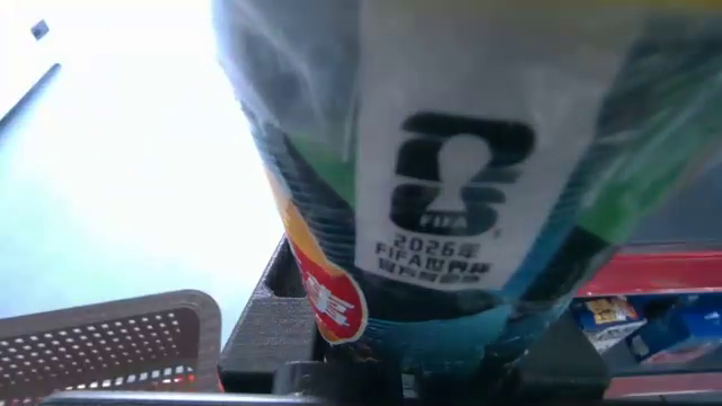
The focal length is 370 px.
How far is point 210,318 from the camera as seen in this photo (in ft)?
1.039

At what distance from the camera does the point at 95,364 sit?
33.8 cm

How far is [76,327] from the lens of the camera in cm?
30.9

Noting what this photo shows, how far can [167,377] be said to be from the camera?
0.353 m
